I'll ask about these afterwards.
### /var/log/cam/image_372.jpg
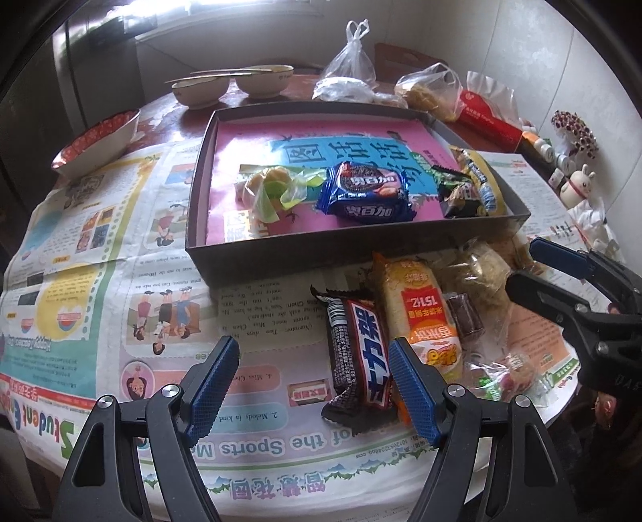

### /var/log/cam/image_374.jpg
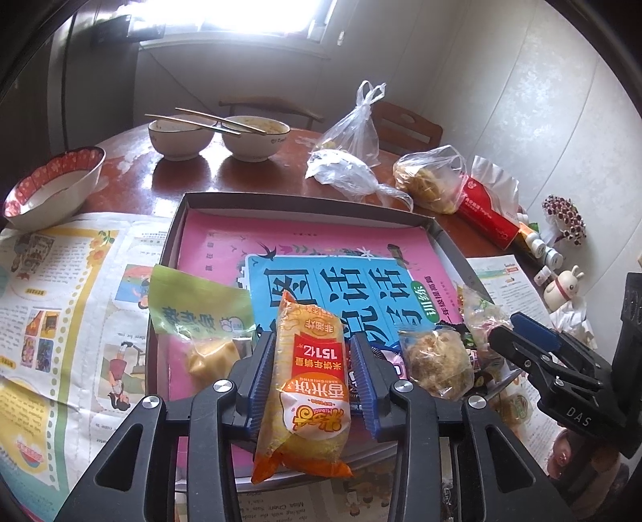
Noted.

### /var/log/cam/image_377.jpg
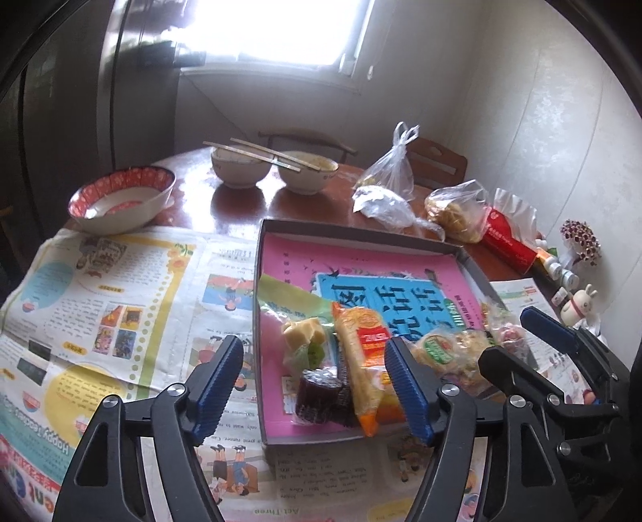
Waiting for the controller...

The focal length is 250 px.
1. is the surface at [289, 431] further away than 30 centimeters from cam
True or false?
False
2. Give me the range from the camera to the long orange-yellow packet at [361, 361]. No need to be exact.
15 centimeters
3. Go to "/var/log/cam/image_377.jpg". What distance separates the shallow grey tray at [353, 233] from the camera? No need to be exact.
30 centimeters
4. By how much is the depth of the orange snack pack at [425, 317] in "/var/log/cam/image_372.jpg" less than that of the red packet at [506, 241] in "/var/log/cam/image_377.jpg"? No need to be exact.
32 centimeters
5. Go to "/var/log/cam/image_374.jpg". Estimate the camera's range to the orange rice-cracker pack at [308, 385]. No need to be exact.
9 centimeters
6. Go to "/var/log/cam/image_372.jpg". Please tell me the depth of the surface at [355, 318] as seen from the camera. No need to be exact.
13 centimeters
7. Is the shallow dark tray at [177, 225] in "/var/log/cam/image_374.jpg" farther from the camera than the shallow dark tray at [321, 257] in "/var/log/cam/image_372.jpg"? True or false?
True
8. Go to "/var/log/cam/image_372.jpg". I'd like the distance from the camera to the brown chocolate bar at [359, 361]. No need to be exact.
11 centimeters
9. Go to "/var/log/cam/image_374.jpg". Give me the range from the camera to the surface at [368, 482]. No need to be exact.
12 centimeters
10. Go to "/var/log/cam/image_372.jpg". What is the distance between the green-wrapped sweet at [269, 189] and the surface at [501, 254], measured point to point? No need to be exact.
22 centimeters
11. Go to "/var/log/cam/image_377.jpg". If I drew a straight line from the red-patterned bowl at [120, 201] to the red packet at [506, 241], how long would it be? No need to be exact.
77 centimeters
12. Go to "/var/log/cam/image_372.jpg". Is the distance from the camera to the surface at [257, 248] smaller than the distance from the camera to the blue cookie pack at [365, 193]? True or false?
True
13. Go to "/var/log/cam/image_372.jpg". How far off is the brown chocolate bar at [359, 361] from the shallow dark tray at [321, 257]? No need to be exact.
7 centimeters
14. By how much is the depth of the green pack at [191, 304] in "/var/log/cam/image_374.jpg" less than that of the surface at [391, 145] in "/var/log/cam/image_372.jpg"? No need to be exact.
13 centimeters
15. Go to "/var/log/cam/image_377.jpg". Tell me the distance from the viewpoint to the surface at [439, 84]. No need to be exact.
94 centimeters
